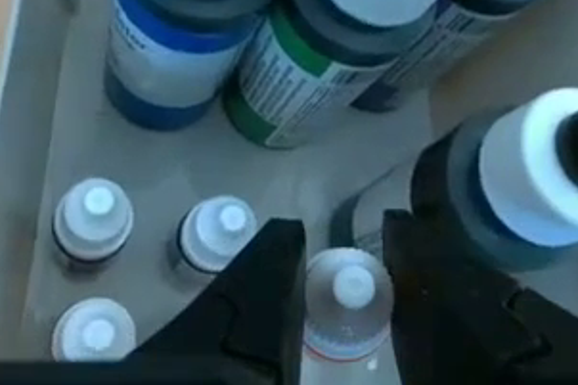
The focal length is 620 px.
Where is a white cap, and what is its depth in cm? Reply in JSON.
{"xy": [94, 332], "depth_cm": 12.8}
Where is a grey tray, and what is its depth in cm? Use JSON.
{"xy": [64, 140], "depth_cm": 18.2}
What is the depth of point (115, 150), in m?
0.18
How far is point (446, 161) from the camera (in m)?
0.13
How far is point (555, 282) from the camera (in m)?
0.15
